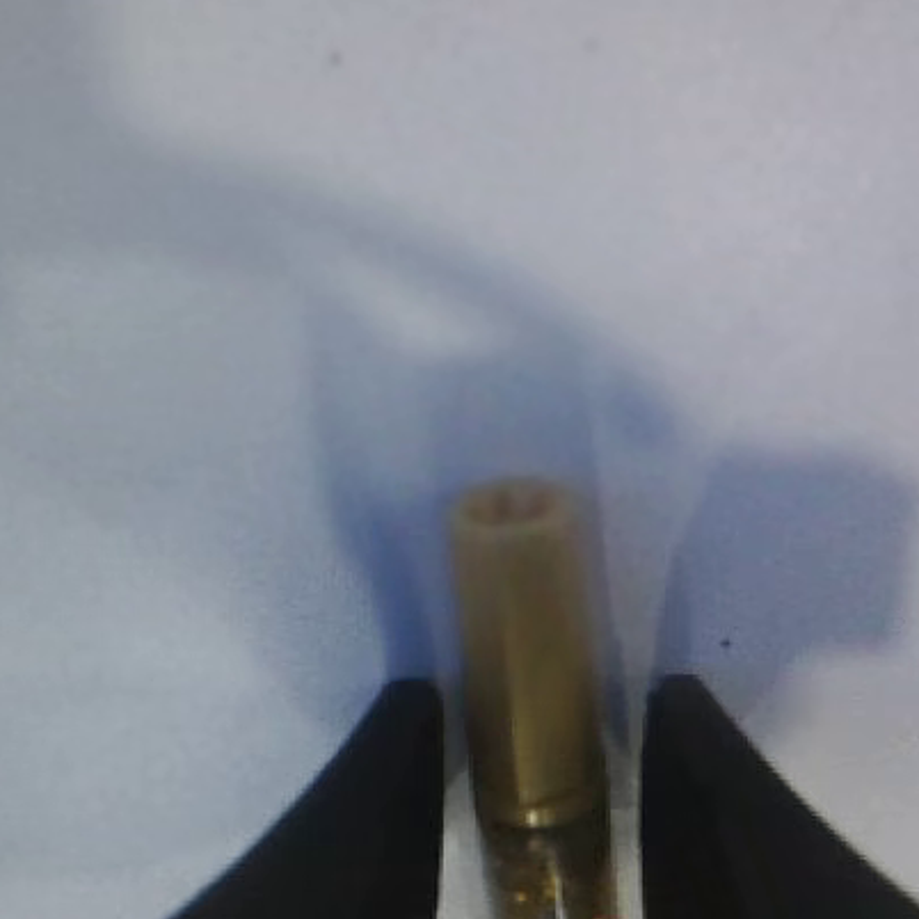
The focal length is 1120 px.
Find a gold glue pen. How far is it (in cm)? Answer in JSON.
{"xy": [531, 705], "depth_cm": 10.8}
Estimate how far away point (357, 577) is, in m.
0.112
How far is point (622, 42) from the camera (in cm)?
9.5
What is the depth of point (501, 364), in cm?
10.5
